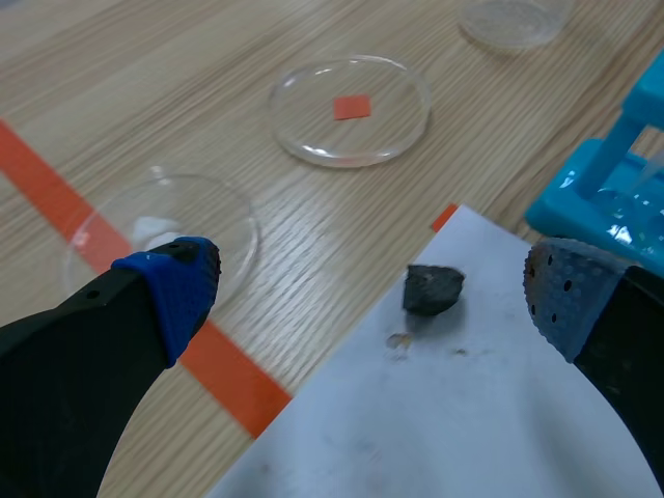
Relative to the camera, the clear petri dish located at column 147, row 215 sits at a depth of 7.9 inches.
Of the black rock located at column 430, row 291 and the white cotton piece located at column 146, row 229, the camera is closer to the black rock.
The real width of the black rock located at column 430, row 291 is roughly 0.8 inches.
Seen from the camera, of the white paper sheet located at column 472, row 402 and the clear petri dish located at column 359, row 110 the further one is the clear petri dish.
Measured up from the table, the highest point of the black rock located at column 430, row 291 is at 0.7 inches.
